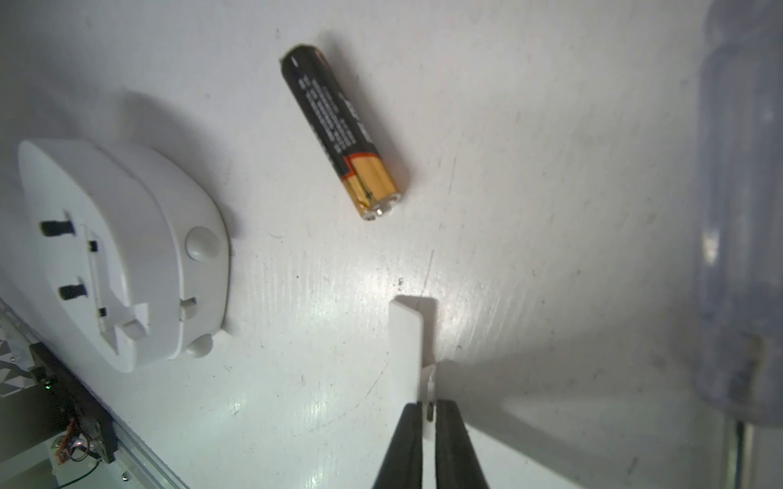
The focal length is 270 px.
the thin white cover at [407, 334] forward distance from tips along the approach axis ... 0.4 inches.
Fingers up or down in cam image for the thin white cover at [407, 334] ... Up.
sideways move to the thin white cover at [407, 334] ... Left 0.1 inches.
